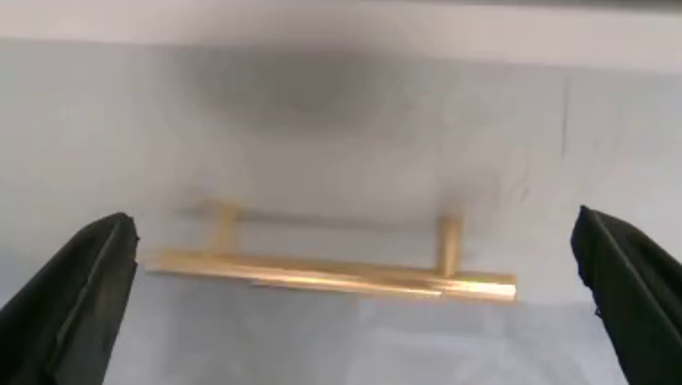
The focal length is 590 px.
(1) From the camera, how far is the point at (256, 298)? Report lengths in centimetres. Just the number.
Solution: 67.1
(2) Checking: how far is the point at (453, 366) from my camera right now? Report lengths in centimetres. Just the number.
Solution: 64.2
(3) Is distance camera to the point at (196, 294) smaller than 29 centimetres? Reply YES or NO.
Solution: NO
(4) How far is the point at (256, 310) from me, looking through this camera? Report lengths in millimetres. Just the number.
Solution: 667
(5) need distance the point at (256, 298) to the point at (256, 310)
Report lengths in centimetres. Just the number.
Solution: 1.5
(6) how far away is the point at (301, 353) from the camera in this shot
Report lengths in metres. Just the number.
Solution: 0.648
